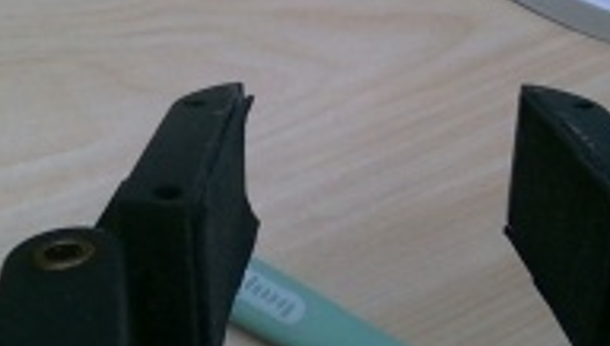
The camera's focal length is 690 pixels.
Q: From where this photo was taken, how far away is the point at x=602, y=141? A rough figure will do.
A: 9cm.
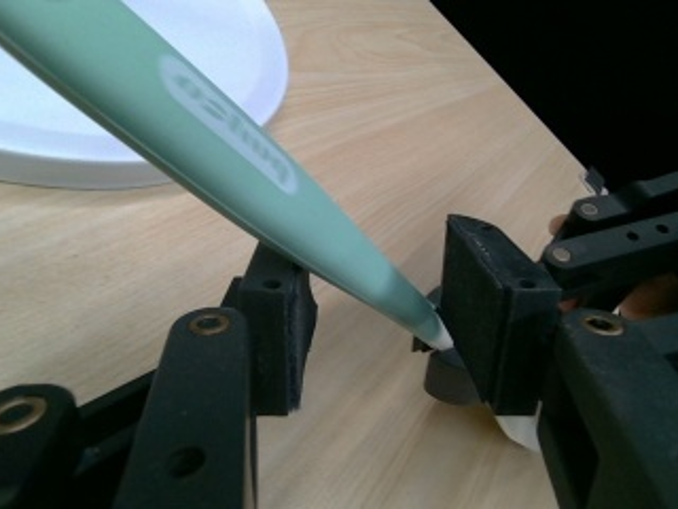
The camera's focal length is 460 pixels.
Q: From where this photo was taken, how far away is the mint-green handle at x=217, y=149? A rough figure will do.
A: 6cm.
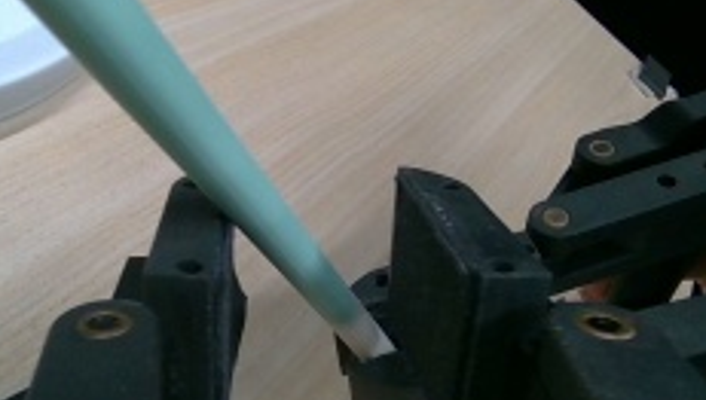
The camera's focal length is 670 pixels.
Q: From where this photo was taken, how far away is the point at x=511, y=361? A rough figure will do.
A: 8cm.
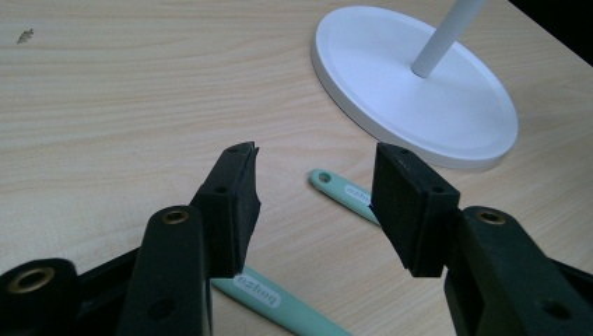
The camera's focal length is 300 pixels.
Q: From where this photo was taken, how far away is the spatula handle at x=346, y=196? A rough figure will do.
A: 19cm.
